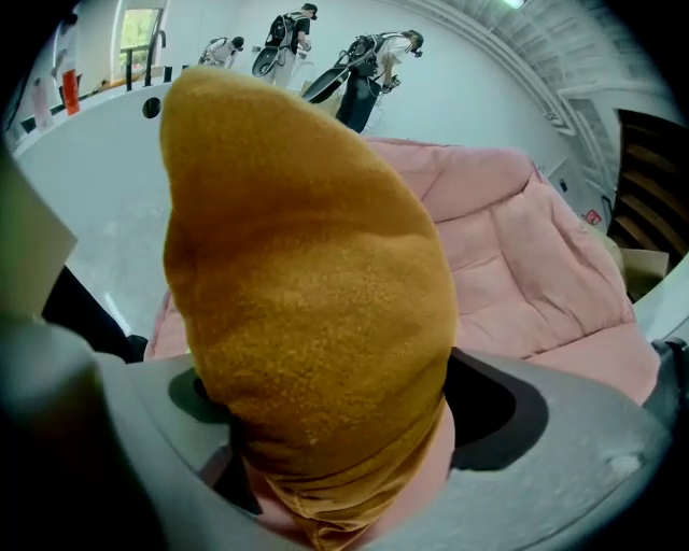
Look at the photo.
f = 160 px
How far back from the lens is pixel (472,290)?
10.7 in.
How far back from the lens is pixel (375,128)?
79.8 in.
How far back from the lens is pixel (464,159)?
11.2 in.
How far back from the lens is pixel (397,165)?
11.8 in.
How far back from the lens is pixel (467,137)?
60.2 in.
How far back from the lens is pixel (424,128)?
70.4 in.
